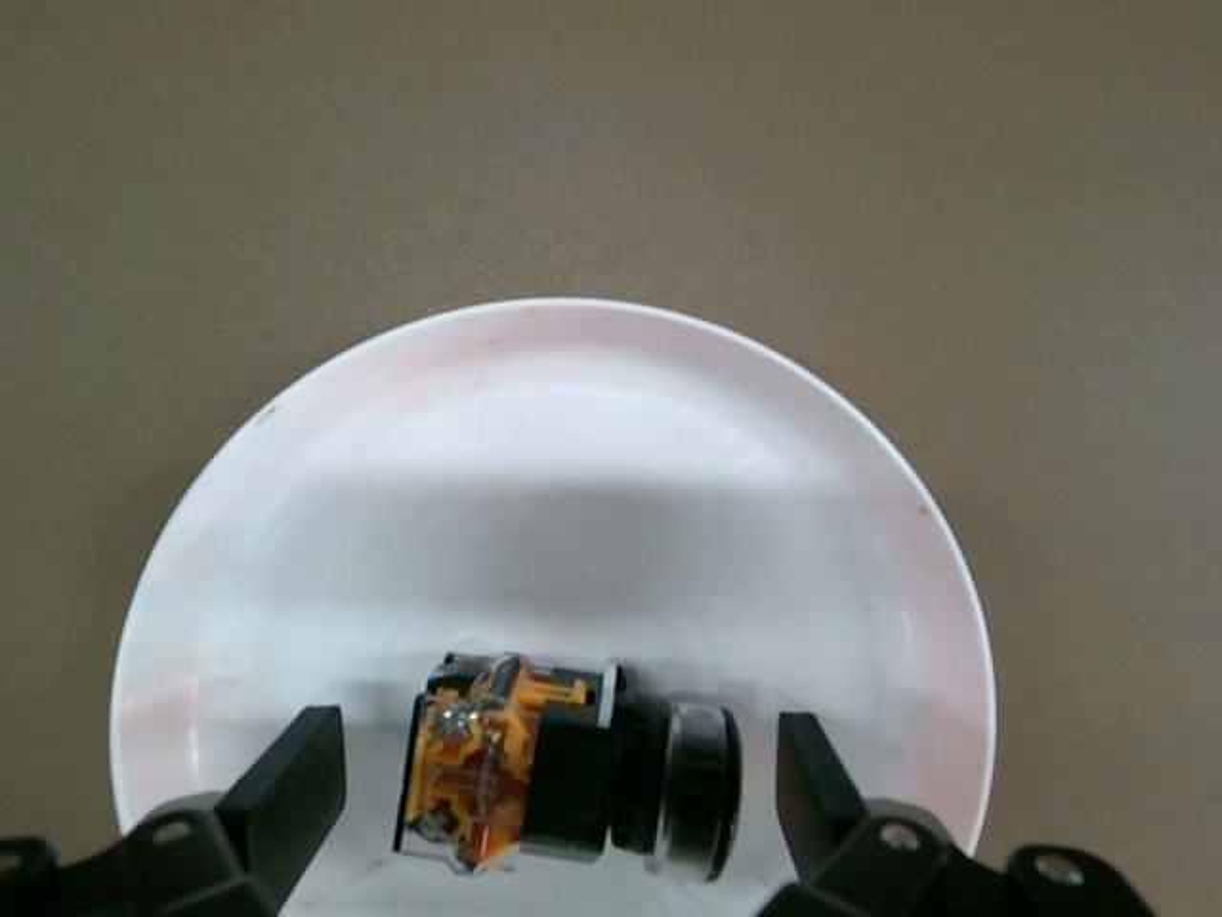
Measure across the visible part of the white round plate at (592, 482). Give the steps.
Real size: about 17.3 cm
Edges: (133, 604), (981, 609)
Apparent size = sqrt((981 - 133)^2 + (609 - 604)^2) = 848 px
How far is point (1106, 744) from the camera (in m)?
0.182
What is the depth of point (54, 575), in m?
0.166
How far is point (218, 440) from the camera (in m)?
0.166
